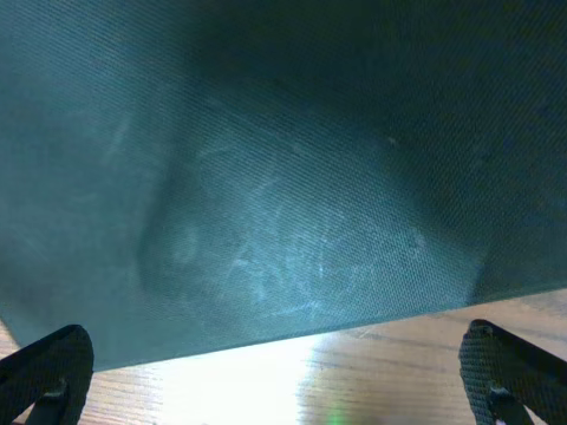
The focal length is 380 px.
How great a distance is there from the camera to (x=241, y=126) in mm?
170

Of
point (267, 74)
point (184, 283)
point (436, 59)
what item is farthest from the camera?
point (184, 283)

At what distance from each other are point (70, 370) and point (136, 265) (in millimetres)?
121

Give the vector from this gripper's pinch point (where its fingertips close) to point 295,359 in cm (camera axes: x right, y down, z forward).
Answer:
(1.0, 5.4, 13.7)

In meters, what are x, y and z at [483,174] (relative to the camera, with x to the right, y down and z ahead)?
(0.080, -0.015, 0.155)

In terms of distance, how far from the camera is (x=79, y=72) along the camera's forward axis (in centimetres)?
17.0

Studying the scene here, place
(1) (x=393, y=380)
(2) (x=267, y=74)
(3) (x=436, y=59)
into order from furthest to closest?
1. (1) (x=393, y=380)
2. (2) (x=267, y=74)
3. (3) (x=436, y=59)

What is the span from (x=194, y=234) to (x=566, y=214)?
16.7 centimetres

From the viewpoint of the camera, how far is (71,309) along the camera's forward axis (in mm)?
228

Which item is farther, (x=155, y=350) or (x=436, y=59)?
(x=155, y=350)

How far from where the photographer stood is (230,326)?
221 mm

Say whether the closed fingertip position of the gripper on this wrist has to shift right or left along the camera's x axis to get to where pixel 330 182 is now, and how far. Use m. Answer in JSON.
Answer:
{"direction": "right", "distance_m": 0.023}

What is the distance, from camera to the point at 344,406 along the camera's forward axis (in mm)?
242

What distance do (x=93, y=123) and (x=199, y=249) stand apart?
0.079 m

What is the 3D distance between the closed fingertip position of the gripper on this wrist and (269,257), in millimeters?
98

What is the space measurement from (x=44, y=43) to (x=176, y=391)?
220mm

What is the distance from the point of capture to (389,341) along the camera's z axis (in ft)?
0.714

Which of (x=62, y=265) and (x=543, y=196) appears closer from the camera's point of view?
(x=543, y=196)

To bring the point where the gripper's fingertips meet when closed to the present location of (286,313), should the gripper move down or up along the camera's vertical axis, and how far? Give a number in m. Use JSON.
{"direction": "down", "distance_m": 0.021}

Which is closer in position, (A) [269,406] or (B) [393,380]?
(B) [393,380]

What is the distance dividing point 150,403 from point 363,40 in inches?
10.37

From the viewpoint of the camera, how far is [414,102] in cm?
14.6

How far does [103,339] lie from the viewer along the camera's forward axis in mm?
239

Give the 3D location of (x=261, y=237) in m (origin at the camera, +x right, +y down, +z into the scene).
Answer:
(-0.011, 0.012, 0.188)

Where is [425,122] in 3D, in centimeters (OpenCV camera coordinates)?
(5.4, -3.5, 14.8)

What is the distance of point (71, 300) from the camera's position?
0.735 feet

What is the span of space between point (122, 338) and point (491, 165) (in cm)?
22.3
